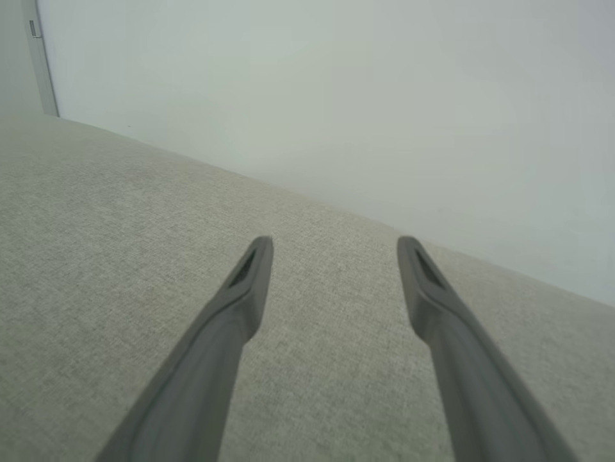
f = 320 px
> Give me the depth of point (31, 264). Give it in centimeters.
18.3
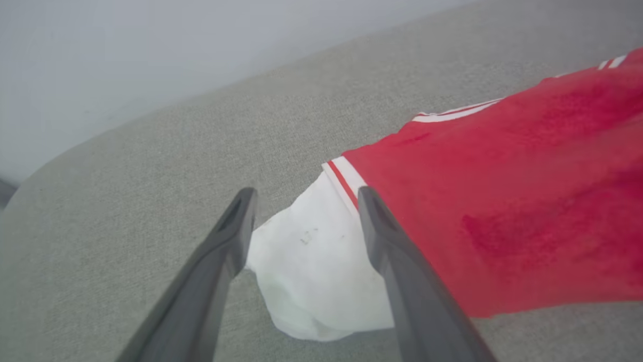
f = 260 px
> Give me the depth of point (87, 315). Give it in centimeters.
17.8
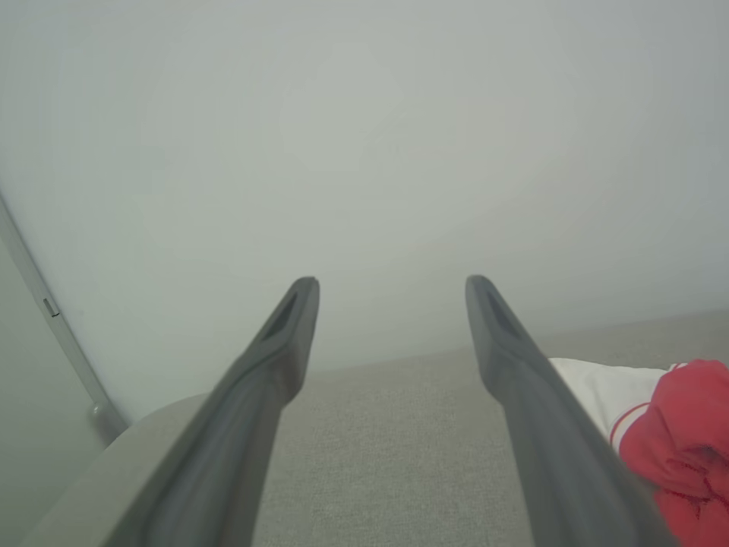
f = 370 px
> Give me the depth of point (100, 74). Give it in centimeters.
55.9
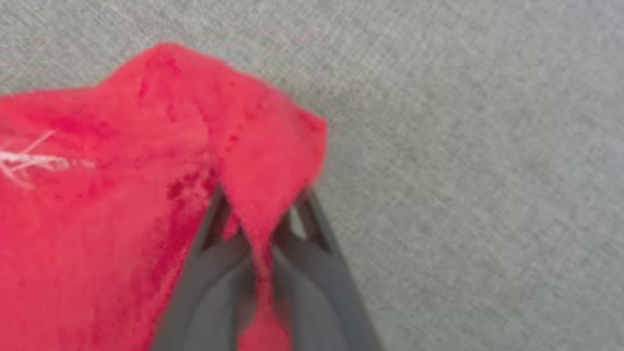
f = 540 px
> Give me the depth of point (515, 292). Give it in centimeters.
17.9
